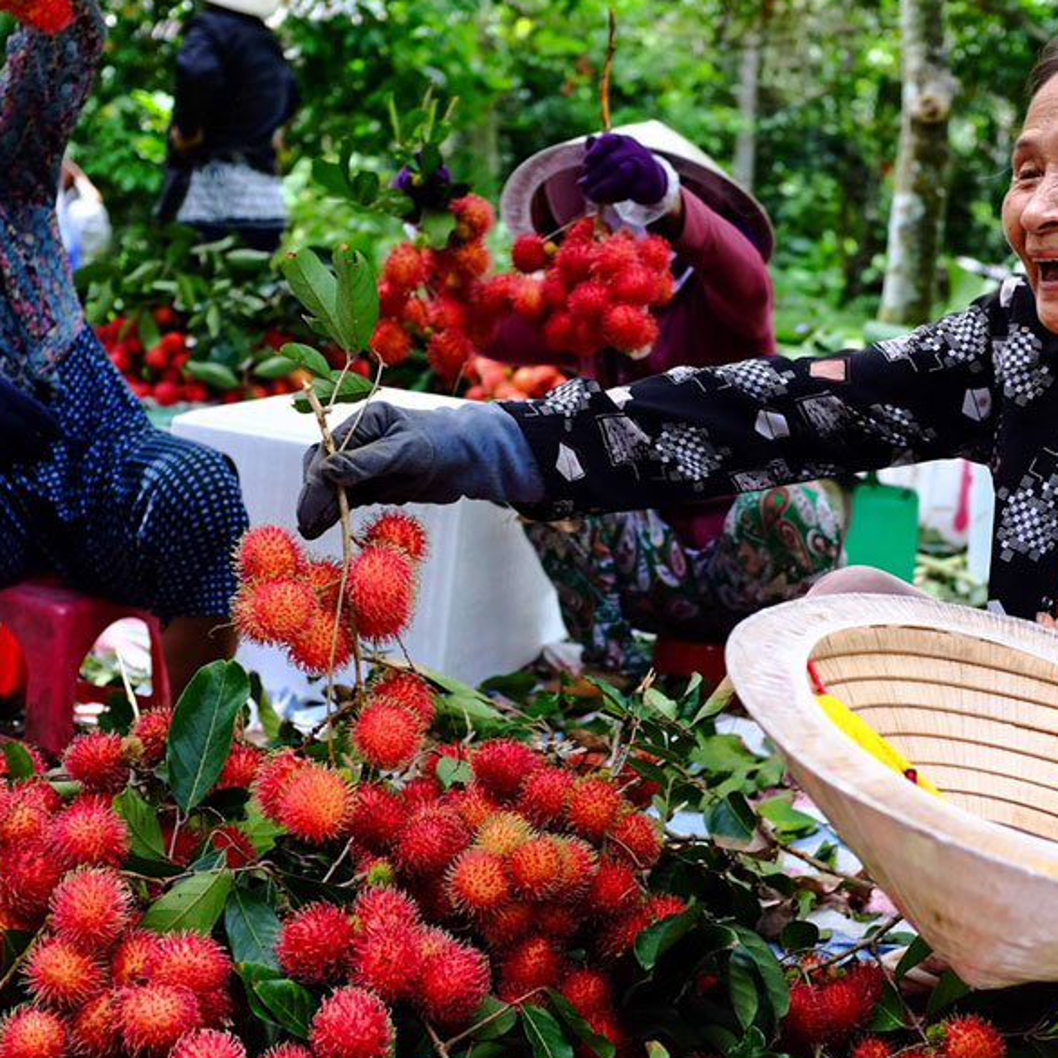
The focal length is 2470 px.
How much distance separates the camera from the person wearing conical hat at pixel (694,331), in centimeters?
344.8 cm
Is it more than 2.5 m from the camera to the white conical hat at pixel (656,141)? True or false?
true
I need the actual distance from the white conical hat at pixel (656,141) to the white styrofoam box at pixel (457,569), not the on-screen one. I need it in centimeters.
67.7 cm
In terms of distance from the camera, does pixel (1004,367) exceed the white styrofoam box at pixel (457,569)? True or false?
false
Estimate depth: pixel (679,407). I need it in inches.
107.5 in
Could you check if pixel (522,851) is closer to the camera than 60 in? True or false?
false
